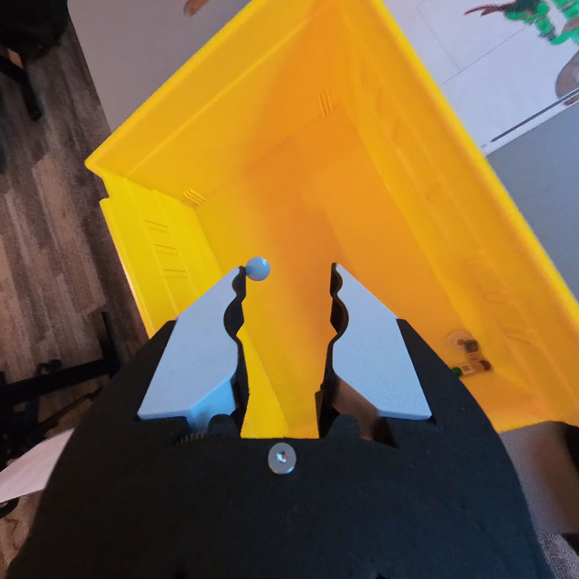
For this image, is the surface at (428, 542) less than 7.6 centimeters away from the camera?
yes
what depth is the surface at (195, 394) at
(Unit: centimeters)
6.7 centimeters
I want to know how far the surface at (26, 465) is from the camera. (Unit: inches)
30.0 inches
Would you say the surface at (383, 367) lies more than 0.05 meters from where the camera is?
yes
